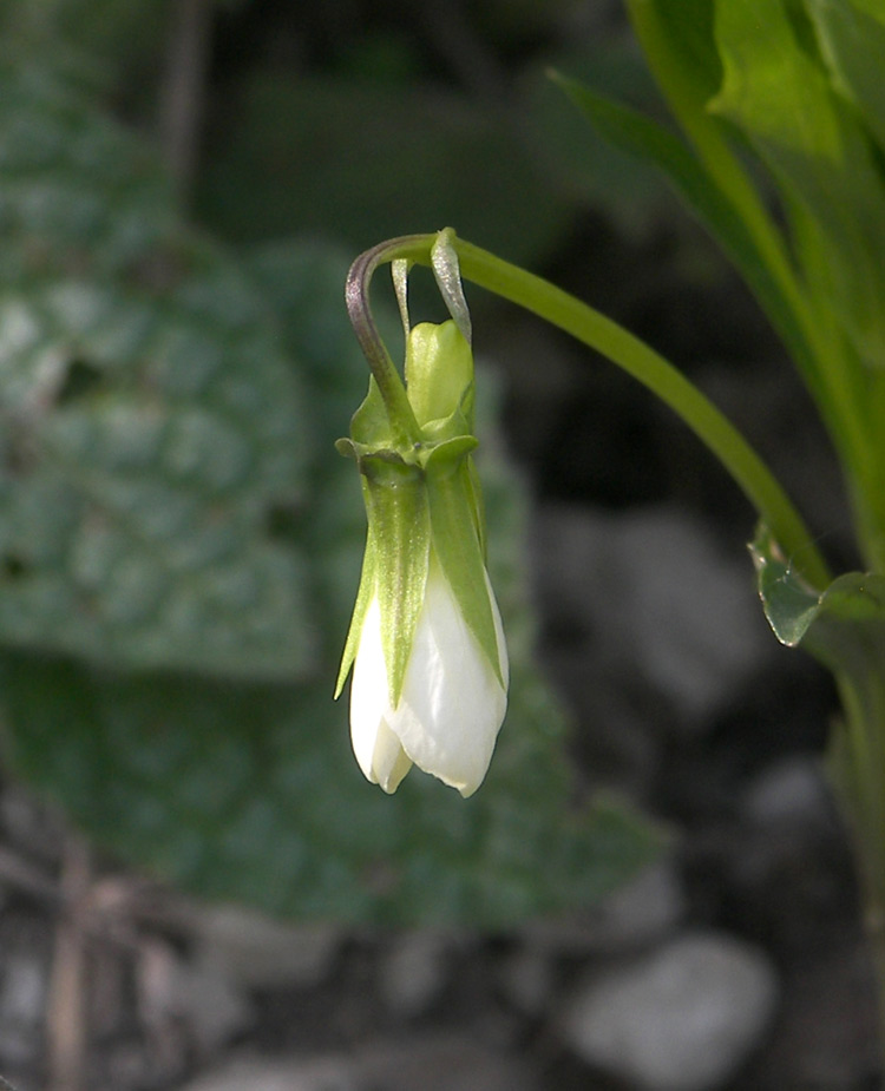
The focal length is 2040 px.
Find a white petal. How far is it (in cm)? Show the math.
Position in the image: (450, 692)
Edge pixels: (436, 560), (461, 794)
Size in the image = √((461 − 436)² + (794 − 560)²) = 235 px
Physical size ≈ 1.1 cm
Distance from the camera = focal length × physical size ÷ size in the image = 2040 × 1.1 ÷ 235 = 9.5 cm
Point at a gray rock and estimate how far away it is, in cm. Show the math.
Position in the image: (654, 602)
Edge pixels: (541, 512), (746, 677)
Size in the image = √((746 − 541)² + (677 − 512)²) = 263 px
Physical size ≈ 2.5 cm
Distance from the camera = focal length × physical size ÷ size in the image = 2040 × 2.5 ÷ 263 = 19.4 cm
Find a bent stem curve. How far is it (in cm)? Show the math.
Position in the image: (635, 367)
Edge pixels: (405, 236), (830, 576)
Size in the image = √((830 − 405)² + (576 − 236)²) = 544 px
Physical size ≈ 2.8 cm
Distance from the camera = focal length × physical size ÷ size in the image = 2040 × 2.8 ÷ 544 = 10.5 cm
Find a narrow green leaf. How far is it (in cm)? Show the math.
Position in the image: (699, 203)
Edge pixels: (559, 76), (814, 380)
Size in the image = √((814 − 559)² + (380 − 76)²) = 397 px
Physical size ≈ 2.3 cm
Distance from the camera = focal length × physical size ÷ size in the image = 2040 × 2.3 ÷ 397 = 11.8 cm
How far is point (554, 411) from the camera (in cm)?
20.5
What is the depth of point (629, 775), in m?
0.177
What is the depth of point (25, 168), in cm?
15.9
